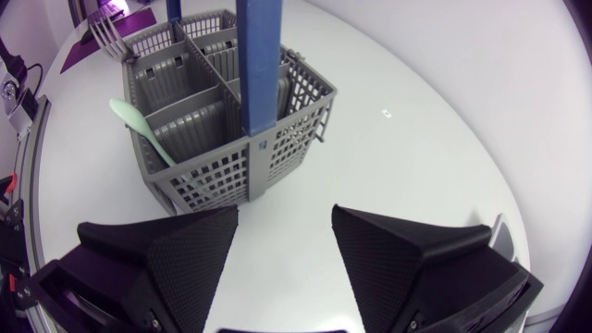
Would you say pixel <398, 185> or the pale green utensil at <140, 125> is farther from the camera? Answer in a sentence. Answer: Between pixel <398, 185> and the pale green utensil at <140, 125>, the more distant from the lens is pixel <398, 185>.
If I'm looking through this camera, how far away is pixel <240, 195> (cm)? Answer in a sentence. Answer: Pixel <240, 195> lies at roughly 19.8 centimeters from the camera.
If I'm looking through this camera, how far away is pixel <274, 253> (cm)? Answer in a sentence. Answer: The camera sees pixel <274, 253> at a depth of 19.5 centimeters.
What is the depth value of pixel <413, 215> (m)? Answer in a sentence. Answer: The range from the camera to pixel <413, 215> is 0.240 meters.
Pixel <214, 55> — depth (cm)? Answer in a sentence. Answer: Pixel <214, 55> has a depth from the camera of 19.5 centimeters.
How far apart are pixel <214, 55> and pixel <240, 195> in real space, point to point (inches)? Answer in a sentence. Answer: Going straight from pixel <214, 55> to pixel <240, 195> covers 5.8 inches.
